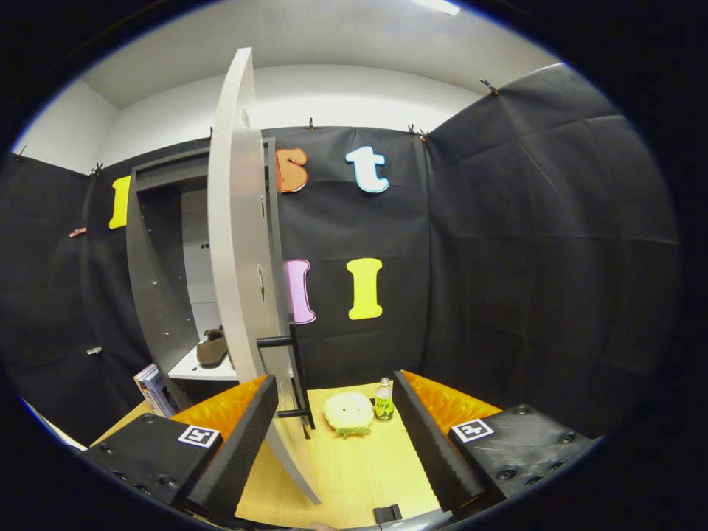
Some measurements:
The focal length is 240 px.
The depth of the point at (484, 277) is 29.5 in.
In the depth comparison of the point at (504, 224) and the point at (425, 282), the closer one is the point at (504, 224).
The distance between the lens and the point at (448, 425) is 2.9 in.
Measured from the camera, the point at (343, 361) is 37.6 in away.
The estimated distance from the point at (484, 277) to the point at (492, 144) is 20.9 in.
The point at (359, 405) lies at roughly 23.6 in from the camera.
